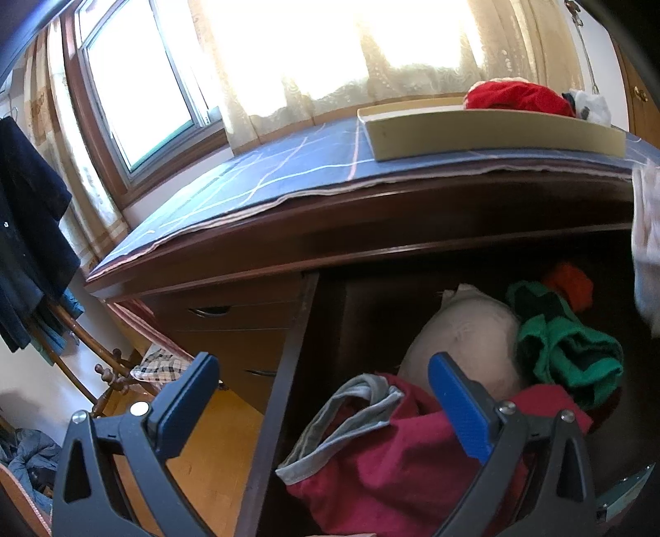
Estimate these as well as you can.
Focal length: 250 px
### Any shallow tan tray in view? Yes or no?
Yes.

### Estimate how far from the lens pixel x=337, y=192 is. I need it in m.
0.150

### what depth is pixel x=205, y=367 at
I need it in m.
0.090

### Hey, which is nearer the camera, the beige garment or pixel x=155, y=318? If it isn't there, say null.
beige garment

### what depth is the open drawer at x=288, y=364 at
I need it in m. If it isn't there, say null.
0.158

